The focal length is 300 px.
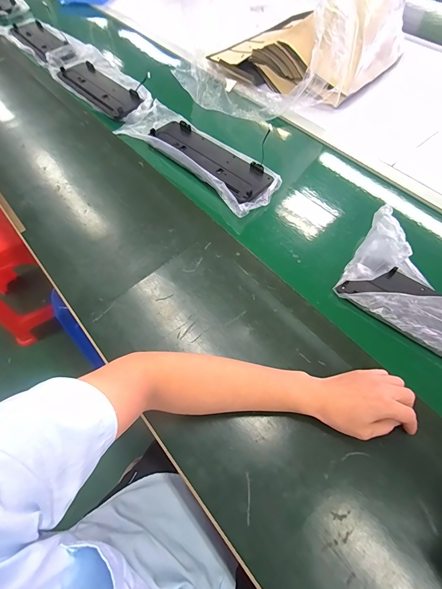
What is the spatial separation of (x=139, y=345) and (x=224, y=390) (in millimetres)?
178

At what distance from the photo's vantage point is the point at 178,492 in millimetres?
510

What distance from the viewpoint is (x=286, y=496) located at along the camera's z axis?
40.6 cm

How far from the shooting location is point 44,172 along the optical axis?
2.382ft

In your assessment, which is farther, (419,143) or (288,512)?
(419,143)

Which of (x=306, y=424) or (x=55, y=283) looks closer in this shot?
(x=306, y=424)

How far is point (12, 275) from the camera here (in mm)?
1377

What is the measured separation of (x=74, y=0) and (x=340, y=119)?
4.251 feet

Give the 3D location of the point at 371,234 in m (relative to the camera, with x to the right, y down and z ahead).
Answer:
(0.280, -0.111, 0.558)

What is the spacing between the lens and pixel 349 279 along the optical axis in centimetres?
54.9

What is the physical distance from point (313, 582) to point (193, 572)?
17.1cm

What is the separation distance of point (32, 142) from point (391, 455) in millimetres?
1020

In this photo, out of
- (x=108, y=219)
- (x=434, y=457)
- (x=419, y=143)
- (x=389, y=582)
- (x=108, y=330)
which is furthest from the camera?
(x=419, y=143)

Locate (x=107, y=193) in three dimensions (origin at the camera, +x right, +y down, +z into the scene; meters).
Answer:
(-0.265, -0.237, 0.703)

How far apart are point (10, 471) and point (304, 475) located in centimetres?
35.6

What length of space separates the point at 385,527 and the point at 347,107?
980 millimetres

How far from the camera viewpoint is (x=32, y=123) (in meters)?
0.832

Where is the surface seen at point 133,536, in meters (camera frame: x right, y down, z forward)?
(-0.124, 0.341, 0.422)

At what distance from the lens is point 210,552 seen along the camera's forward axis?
1.523 feet

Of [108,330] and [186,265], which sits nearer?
[108,330]

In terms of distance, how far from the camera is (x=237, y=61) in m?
0.911

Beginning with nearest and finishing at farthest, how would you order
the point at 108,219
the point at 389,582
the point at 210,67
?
the point at 389,582 < the point at 108,219 < the point at 210,67

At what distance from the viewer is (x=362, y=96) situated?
887 mm
